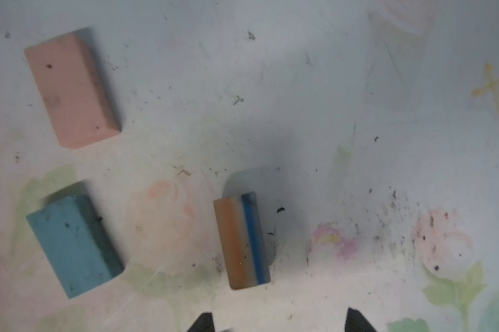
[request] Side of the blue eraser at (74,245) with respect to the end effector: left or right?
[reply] Left.
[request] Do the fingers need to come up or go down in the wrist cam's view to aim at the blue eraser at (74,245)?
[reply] Up.
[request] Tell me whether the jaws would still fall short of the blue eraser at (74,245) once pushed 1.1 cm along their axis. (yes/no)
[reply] Yes.
